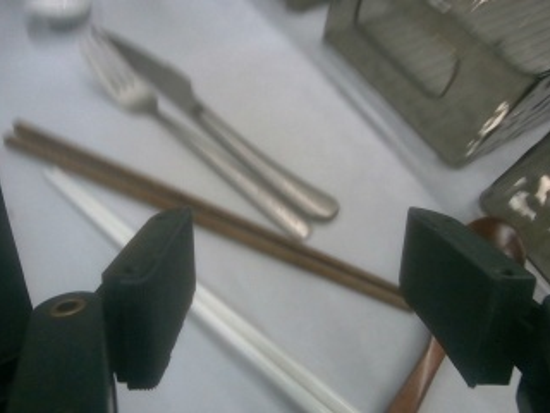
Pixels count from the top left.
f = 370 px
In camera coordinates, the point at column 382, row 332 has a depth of 18.9 centimetres.
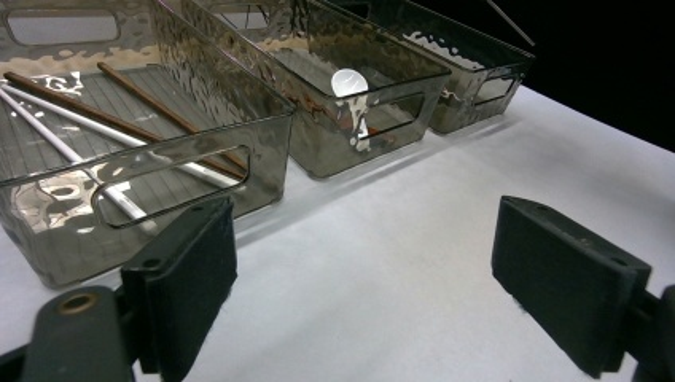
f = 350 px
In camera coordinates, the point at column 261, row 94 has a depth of 24.0 centimetres.
